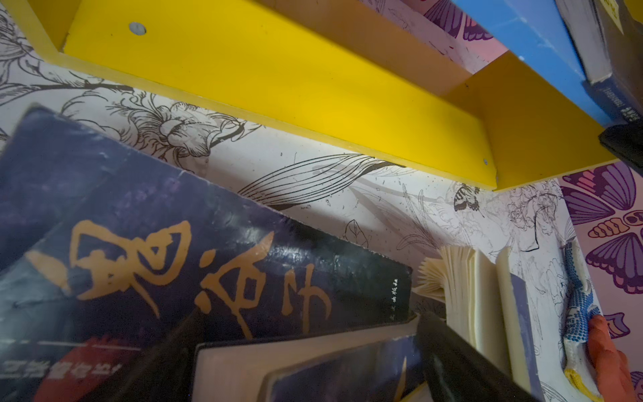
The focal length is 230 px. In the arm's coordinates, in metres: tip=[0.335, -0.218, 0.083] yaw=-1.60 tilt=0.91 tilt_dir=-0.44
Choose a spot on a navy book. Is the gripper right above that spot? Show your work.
Navy book: at (141, 258)
Spot straight below the gripper: (284, 318)
Offset right in the image: about -0.064 m
Offset up in the image: about 0.024 m
Image right, in the arm's axes = (cos(yaw), sin(yaw)) = (cos(-1.60), sin(-1.60)) = (-0.029, -1.000)
Image up, in the arm's axes = (-sin(yaw), cos(yaw)) = (1.000, -0.029)
Move = offset right * image right + offset up * image up = -0.064 * (-0.029, -1.000) + 0.024 * (1.000, -0.029) = (0.026, 0.063) m
Target = tip + move = (0.335, -0.218) + (0.026, 0.063) = (0.361, -0.155) m
Length of the move = sqrt(0.026^2 + 0.063^2) = 0.068 m
Lined up (within 0.02 m)? 0.068 >= 0.02, so no
